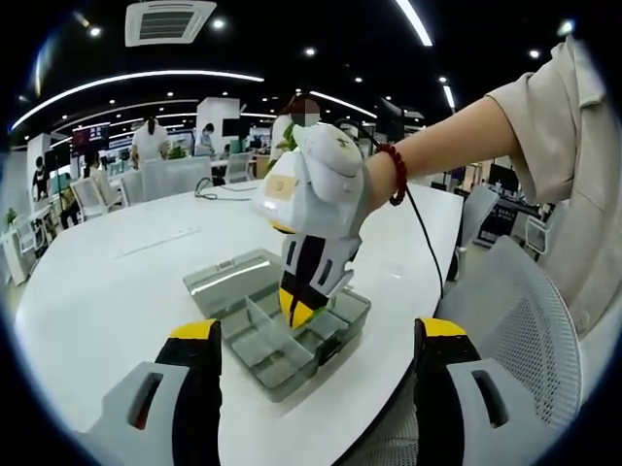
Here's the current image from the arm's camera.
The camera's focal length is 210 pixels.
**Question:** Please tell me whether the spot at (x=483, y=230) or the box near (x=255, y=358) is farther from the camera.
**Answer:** The spot at (x=483, y=230).

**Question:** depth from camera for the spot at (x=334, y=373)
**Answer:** About 18.8 centimetres.

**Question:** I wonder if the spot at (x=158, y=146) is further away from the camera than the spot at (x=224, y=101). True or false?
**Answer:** False.

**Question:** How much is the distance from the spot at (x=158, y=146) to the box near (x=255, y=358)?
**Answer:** About 253.8 centimetres.

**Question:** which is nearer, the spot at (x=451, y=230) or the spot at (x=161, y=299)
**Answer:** The spot at (x=161, y=299).

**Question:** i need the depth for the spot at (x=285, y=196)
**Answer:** About 12.5 centimetres.

